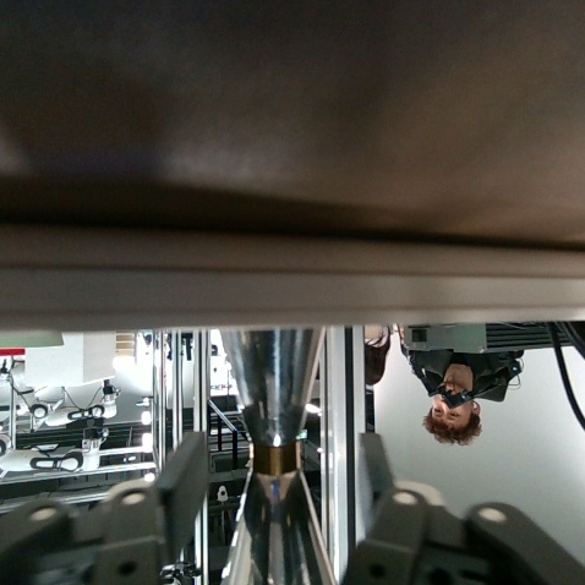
1. Is the shiny steel cone-shaped cup higher or lower than the gripper's aim point in the wrist camera, and by what distance?
down by 0.4 centimetres
2. Where along the depth axis is the shiny steel cone-shaped cup, counting from the camera?
13.0 centimetres
